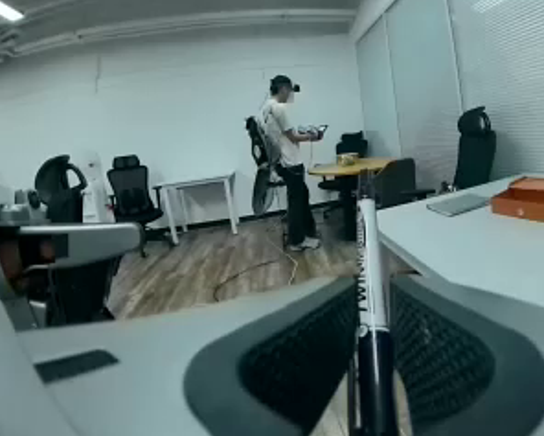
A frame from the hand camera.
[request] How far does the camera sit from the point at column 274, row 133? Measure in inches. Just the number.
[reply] 96.9
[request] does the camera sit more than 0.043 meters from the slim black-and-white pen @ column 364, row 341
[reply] yep
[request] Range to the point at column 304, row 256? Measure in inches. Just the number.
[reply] 107.8
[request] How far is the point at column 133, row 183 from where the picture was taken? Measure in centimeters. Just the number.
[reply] 374.8
